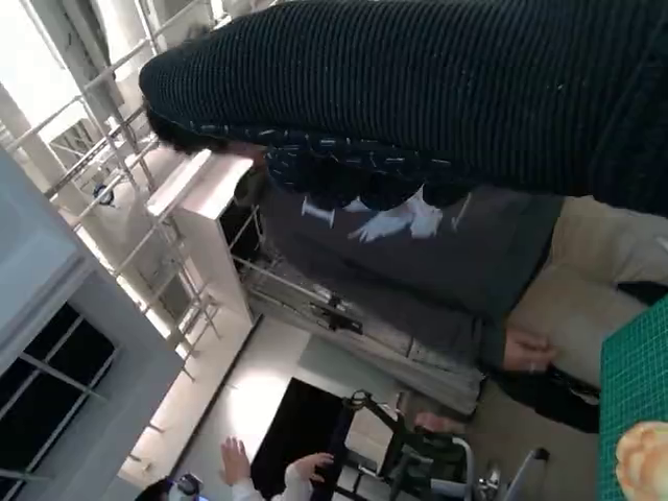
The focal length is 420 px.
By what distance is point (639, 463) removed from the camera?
34.1 cm
